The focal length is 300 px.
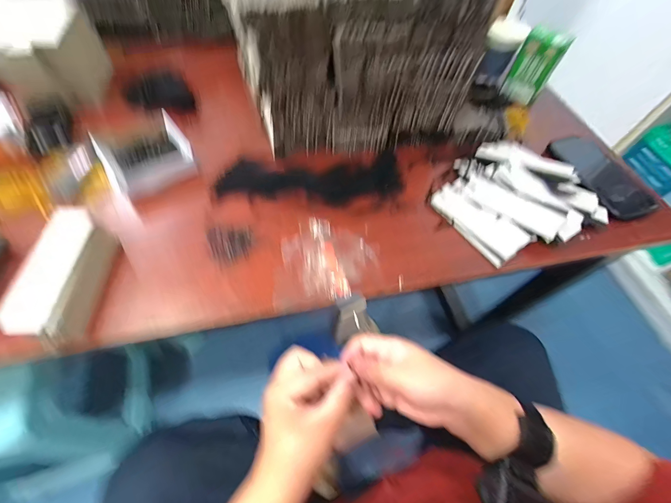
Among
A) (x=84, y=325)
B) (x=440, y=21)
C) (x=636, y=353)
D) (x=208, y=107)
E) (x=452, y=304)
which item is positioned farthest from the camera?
(x=636, y=353)

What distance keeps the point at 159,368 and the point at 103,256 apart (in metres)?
0.716

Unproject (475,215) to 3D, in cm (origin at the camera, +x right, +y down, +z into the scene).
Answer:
(19.4, -5.0, 42.0)

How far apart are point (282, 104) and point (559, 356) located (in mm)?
1816

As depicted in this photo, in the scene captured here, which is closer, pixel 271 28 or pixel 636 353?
pixel 271 28

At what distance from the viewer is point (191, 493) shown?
0.353 m

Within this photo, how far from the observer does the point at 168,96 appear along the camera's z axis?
51.4 centimetres

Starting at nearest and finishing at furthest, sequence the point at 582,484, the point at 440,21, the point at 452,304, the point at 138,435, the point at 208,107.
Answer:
1. the point at 582,484
2. the point at 440,21
3. the point at 208,107
4. the point at 138,435
5. the point at 452,304

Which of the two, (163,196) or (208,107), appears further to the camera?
(208,107)

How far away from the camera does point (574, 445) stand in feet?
0.926

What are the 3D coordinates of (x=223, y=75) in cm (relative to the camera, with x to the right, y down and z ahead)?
(-20.8, -32.6, 56.3)

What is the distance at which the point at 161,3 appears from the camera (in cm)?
58.8

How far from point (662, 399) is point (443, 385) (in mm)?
1707

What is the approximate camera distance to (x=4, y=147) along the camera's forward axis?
0.405 metres

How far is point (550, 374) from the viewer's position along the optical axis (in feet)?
1.593

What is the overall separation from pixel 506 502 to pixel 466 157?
0.429 meters

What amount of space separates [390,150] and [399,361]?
342mm

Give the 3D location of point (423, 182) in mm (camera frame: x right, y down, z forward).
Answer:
(135, -106, 467)

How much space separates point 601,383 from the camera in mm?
1458

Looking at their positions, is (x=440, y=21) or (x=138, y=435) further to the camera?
(x=138, y=435)

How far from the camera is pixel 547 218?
0.399m

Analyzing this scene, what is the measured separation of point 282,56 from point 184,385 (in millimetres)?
965

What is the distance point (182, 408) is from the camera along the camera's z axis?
0.919 m
